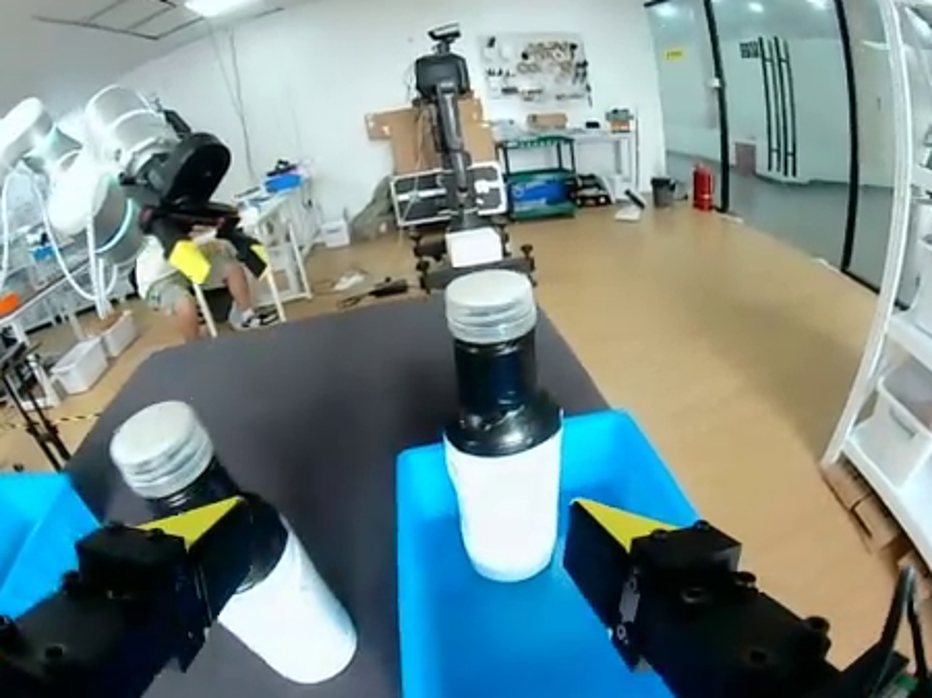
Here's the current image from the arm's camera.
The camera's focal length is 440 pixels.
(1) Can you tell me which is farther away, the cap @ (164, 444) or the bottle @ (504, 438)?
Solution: Checking the cap @ (164, 444) against the bottle @ (504, 438), the farther from the camera turns out to be the bottle.
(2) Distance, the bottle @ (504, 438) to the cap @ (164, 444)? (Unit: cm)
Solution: The 3D distance between the bottle @ (504, 438) and the cap @ (164, 444) comes to 15.0 cm.
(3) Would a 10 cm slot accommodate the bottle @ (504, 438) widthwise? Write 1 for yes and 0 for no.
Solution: 1
